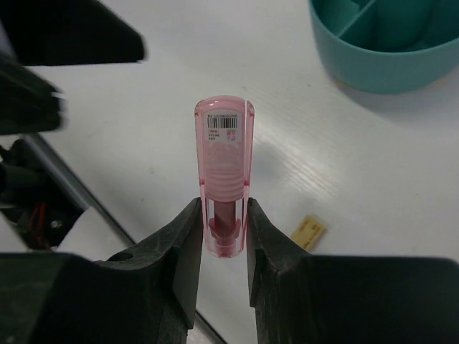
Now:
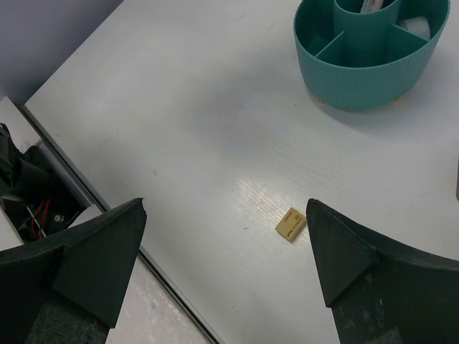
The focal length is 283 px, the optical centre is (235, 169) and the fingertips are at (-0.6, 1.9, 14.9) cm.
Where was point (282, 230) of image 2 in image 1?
[298, 241]
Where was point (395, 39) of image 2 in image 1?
[446, 5]
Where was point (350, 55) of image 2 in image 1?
[383, 23]
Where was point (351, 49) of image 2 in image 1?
[385, 16]
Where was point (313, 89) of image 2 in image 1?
[330, 69]
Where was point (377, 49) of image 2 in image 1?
[419, 17]
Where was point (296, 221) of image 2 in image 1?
[313, 231]
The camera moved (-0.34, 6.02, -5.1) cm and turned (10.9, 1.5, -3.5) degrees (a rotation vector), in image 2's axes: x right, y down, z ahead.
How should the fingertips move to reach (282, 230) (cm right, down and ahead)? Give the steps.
Same point in image 1: (298, 241)
Lens distortion: small
Without the rotation = (298, 241) rotated by (-10.9, -1.5, 3.5) degrees = (288, 305)
Shift in y = 305 - 230 = 75 px
Pixels from centre = 305 - 169 = 136 px
Depth = (focal length * move down - pixels from centre * move ahead) / shift = (283 * 6.02 - 136 * (-5.1)) / 75 = (1703.66 - (-693.6)) / 75 = 2397.26 / 75 = 32.0 cm
Right of the camera = (x - centre x) * depth / focal length = (282 - 235) * 32.0 / 283 = 5.3 cm
Down from the camera = (y - centre y) * depth / focal length = (230 - 169) * 32.0 / 283 = 6.9 cm
Offset = (right, down, depth) - fingertips = (5.3, 6.9, 32.0) - (-0.6, 1.9, 14.9) = (5.9, 5.0, 17.1) cm
Would the fingertips close on that exact spot? no
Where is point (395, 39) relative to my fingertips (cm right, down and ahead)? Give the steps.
Same point in image 1: (446, 5)
Lens distortion: small
Without the rotation = (446, 5) rotated by (-10.9, -1.5, 3.5) degrees = (426, 84)
Shift in y = 84 - 39 = 45 px
Pixels from centre = 84 - 169 = -85 px
Depth = (focal length * move down - pixels from centre * move ahead) / shift = (283 * 6.02 - (-85) * (-5.1)) / 45 = (1703.66 - 433.5) / 45 = 1270.16 / 45 = 28.2 cm
Right of the camera ~ 16.2 cm
Down from the camera ~ -13.2 cm
Offset = (right, down, depth) - fingertips = (16.2, -13.2, 28.2) - (-0.6, 1.9, 14.9) = (16.8, -15.1, 13.3) cm
Would the fingertips close on that exact spot? no
